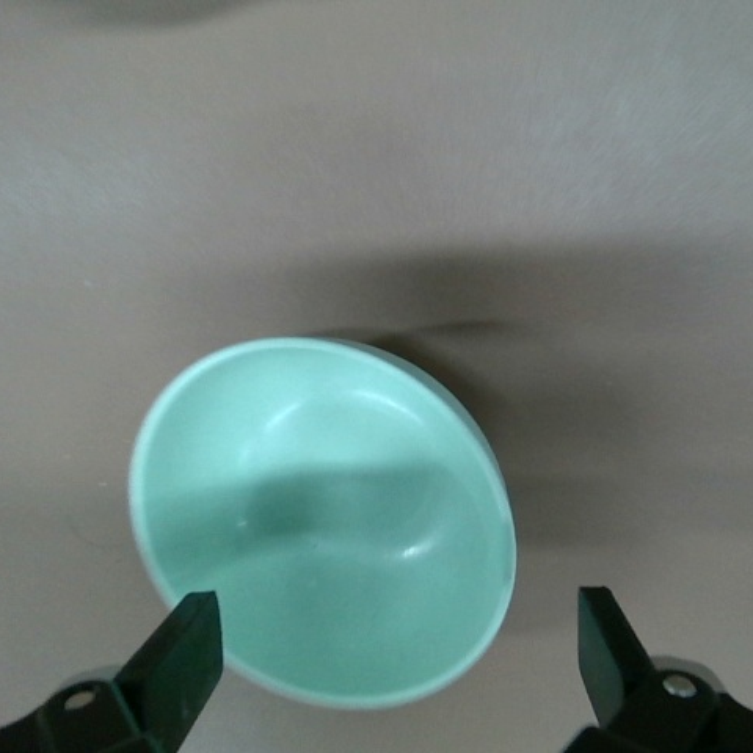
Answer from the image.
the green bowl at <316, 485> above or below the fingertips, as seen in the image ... Above.
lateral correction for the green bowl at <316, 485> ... 3.8 centimeters left.
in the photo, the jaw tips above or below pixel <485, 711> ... Above.
